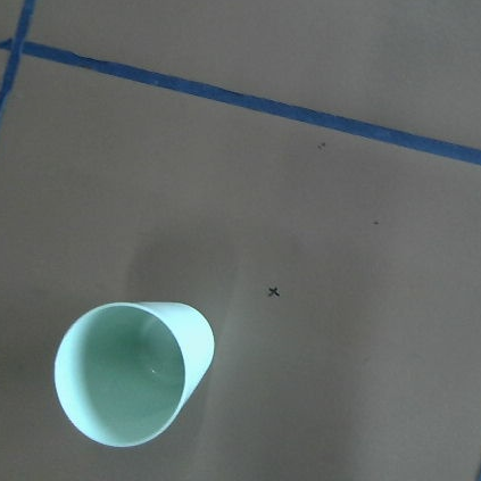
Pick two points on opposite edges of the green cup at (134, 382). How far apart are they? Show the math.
Actual span ≈ 8.6 cm
Opposite edges: (134, 304), (134, 445)
Apparent span = 445 - 304 = 141 px
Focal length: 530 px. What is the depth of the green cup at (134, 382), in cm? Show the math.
Distance = focal length · actual span / apparent span = 530 · 8.6 / 141 = 32.3 cm
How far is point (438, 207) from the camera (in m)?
0.35
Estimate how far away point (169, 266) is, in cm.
37.1
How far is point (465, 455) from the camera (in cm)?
34.4
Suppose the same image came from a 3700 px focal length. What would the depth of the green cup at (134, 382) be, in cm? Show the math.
Distance = focal length · actual span / apparent span = 3700 · 8.6 / 141 = 225.7 cm
